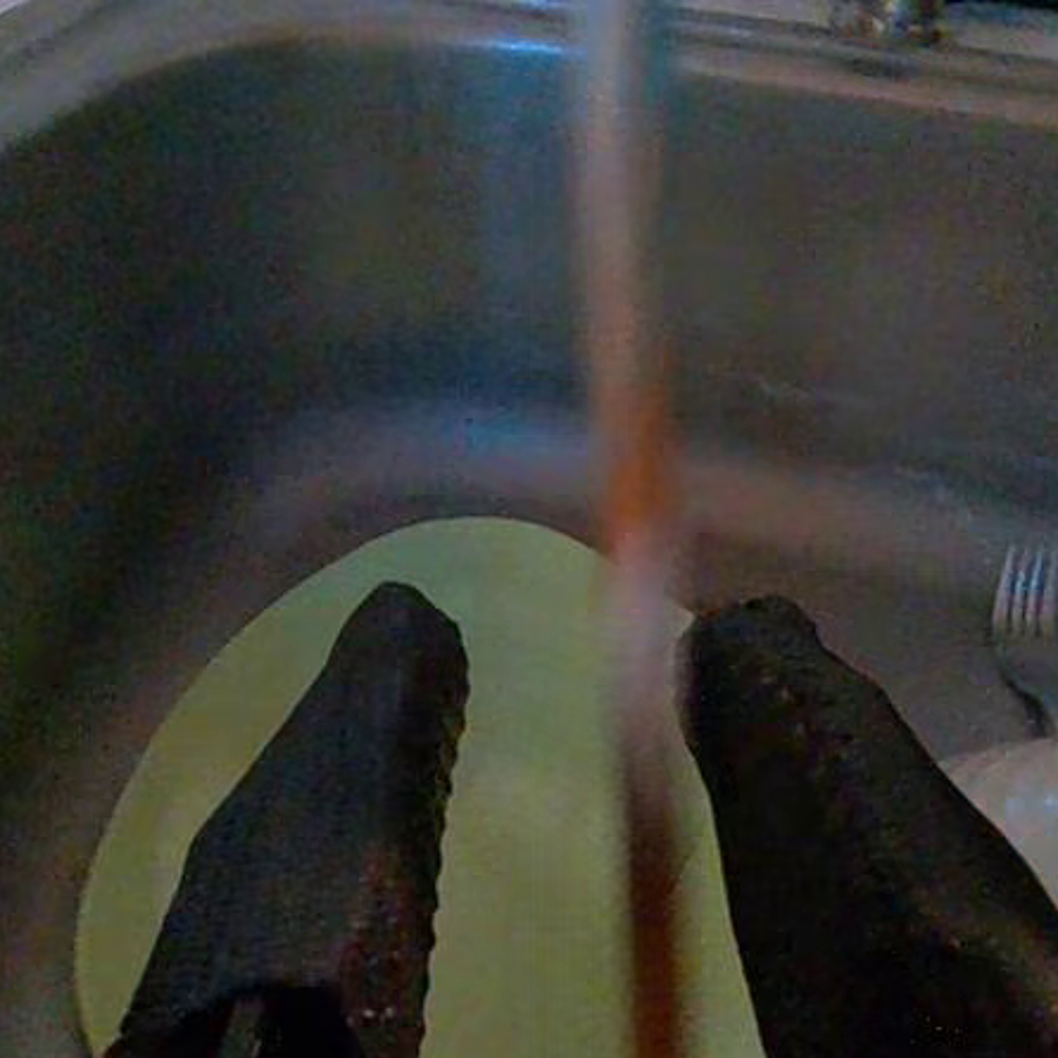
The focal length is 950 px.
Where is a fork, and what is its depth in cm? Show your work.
Pixel: (1025, 612)
Endpoints: (995, 646), (1056, 639)
Size in pixels = √((1056 − 995)² + (646 − 639)²) = 61 px
True size ≈ 2.5 cm
Distance from the camera = focal length × true size ÷ size in pixels = 950 × 2.5 ÷ 61 = 38.9 cm
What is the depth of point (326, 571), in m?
0.35
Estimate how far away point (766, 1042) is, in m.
0.08
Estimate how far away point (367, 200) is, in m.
0.33
